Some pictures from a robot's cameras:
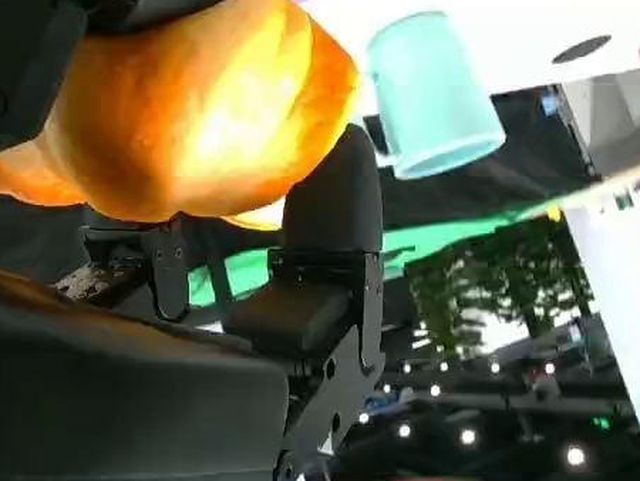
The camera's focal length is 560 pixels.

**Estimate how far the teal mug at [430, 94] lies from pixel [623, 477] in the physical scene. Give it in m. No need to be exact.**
4.6

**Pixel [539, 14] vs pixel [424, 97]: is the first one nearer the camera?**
no

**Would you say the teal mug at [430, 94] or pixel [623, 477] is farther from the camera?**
pixel [623, 477]

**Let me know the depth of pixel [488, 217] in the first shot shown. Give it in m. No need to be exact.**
1.0

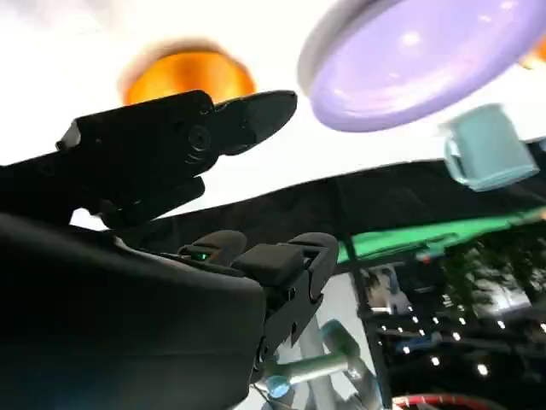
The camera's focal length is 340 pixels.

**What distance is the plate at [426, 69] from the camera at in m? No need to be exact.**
0.3

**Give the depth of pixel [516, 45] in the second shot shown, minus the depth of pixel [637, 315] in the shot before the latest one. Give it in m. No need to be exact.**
-2.1

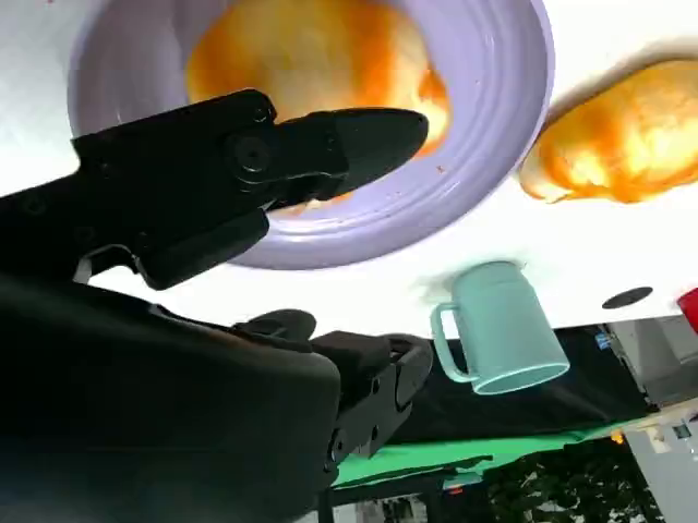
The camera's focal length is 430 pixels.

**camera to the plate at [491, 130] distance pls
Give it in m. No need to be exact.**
0.2

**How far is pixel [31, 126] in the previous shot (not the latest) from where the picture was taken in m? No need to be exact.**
0.3

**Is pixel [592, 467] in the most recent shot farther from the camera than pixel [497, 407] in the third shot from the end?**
no

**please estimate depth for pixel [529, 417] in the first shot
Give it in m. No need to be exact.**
4.4

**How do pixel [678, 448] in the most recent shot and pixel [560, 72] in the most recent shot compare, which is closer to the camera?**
pixel [560, 72] in the most recent shot

